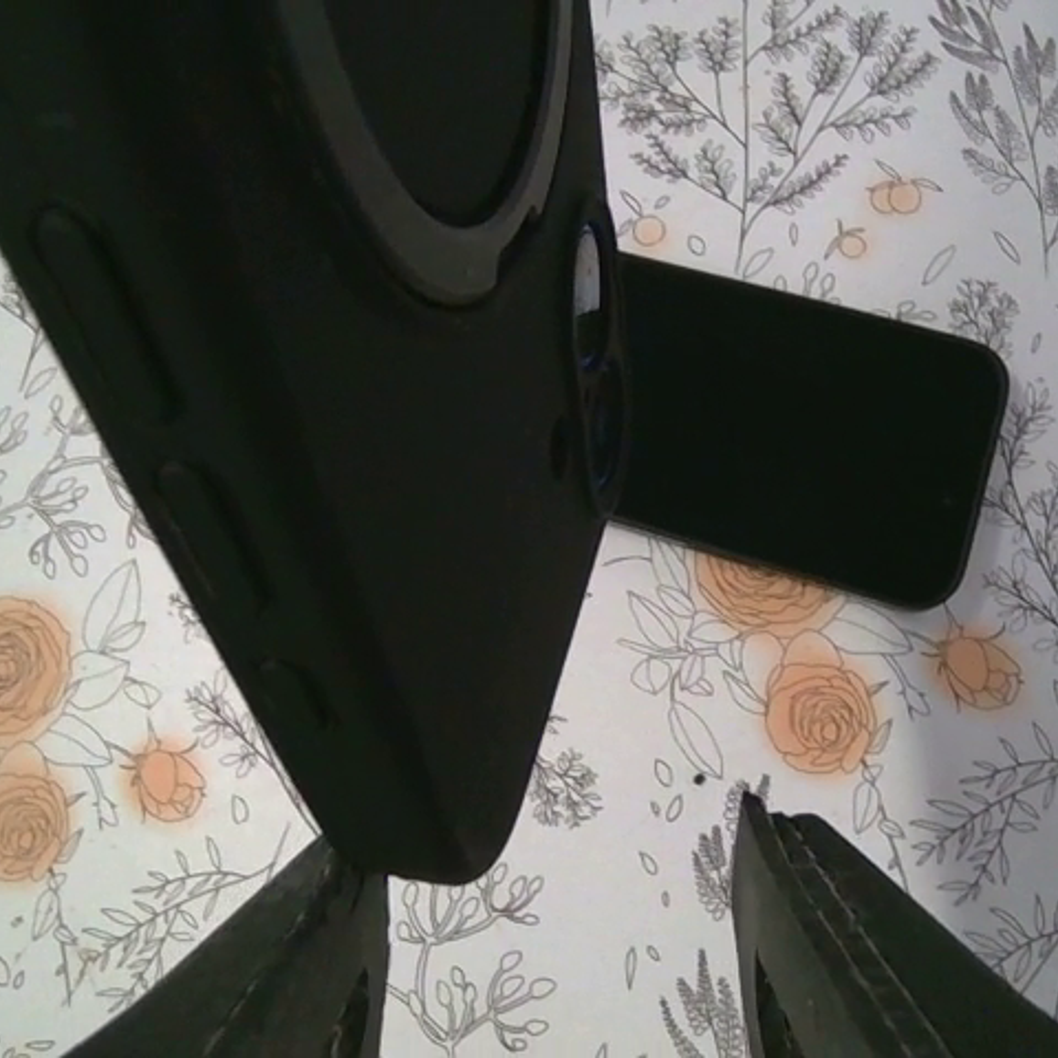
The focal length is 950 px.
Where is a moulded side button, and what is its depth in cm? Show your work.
Position in the image: (115, 340)
Edges: (53, 208), (154, 421)
Apparent size = sqrt((154 - 53)**2 + (421 - 208)**2) = 236 px
Physical size ~ 1.1 cm
Depth = focal length * physical size / apparent size = 950 * 1.1 / 236 = 4.4 cm
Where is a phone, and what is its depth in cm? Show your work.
Position in the image: (816, 408)
Edges: (755, 563), (823, 303)
Apparent size = sqrt((823 - 755)**2 + (563 - 303)**2) = 269 px
Physical size ~ 7.0 cm
Depth = focal length * physical size / apparent size = 950 * 7.0 / 269 = 24.7 cm
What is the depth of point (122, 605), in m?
0.25
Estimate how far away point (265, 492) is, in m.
0.05
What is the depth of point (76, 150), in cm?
3.9
